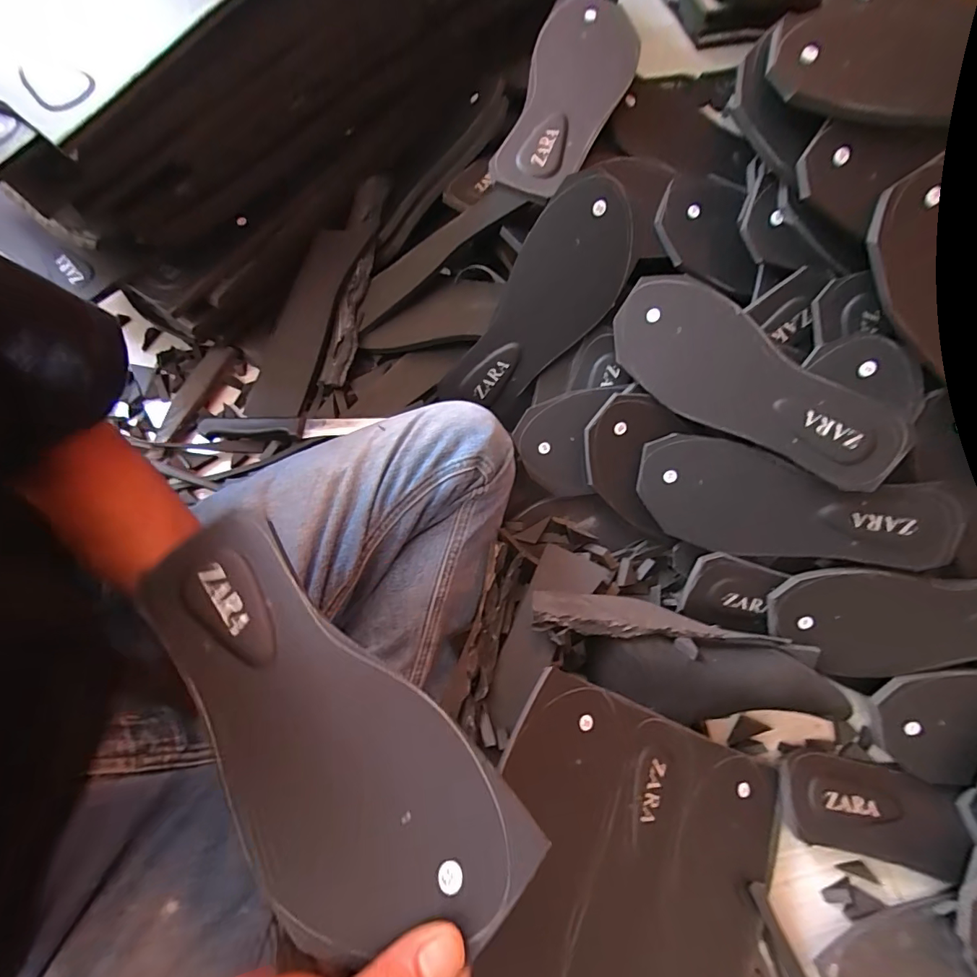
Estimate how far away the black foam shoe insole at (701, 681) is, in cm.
40.8
